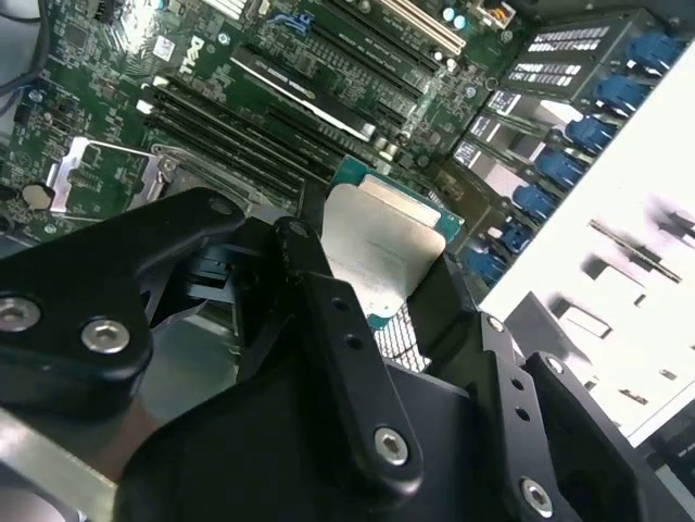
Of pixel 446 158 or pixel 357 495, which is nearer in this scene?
pixel 357 495

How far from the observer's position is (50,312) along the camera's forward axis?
6.0 centimetres

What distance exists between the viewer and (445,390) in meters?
0.090

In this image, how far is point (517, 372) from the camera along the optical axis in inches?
3.83

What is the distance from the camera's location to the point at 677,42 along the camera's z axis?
18.8 centimetres

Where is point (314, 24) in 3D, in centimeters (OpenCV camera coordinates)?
(-2.1, -15.6, 28.4)

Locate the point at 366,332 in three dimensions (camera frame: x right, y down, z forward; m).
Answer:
(0.004, 0.014, 0.083)

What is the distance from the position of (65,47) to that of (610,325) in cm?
50.8

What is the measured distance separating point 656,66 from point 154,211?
219 millimetres

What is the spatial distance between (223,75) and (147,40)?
54mm

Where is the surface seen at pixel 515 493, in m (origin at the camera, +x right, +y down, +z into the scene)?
(0.026, 0.036, 0.065)

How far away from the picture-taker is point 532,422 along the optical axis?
3.30 inches

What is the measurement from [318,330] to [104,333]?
3.4cm

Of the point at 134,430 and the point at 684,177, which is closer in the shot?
the point at 134,430

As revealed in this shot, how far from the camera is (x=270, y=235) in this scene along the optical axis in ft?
0.373

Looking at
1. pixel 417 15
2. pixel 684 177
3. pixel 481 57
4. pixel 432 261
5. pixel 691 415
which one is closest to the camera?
pixel 432 261

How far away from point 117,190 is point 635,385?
1.757ft

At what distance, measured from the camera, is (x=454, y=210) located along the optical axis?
10.48 inches

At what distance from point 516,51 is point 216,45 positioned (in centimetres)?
20.9

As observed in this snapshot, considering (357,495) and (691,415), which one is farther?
(691,415)

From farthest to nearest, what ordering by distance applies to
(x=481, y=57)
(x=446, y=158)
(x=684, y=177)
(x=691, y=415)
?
(x=691, y=415)
(x=684, y=177)
(x=446, y=158)
(x=481, y=57)

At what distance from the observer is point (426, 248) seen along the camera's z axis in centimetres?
14.3

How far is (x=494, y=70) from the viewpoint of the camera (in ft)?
1.000
